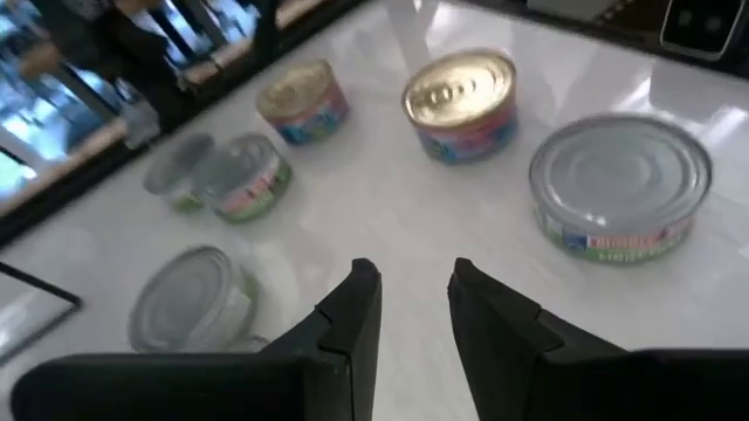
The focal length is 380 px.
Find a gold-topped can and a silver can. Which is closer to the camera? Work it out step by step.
Gold-topped can: at (460, 99), depth ≈ 27.2 cm
Silver can: at (620, 181), depth ≈ 19.7 cm
Comparison: 19.7 < 27.2
Closer: silver can
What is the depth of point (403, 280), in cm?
24.9
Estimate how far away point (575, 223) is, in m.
0.194
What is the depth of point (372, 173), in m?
0.324
